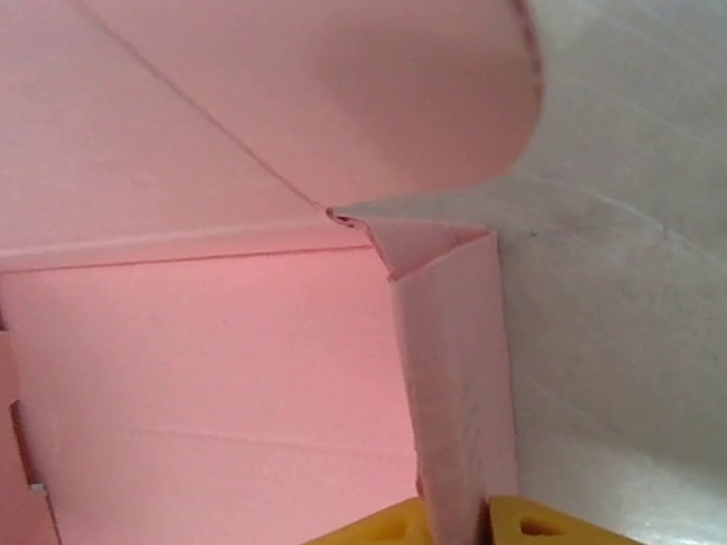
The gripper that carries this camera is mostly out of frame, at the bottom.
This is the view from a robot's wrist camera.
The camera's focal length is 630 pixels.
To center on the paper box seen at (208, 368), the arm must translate left.
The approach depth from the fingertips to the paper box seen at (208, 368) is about 52 millimetres.
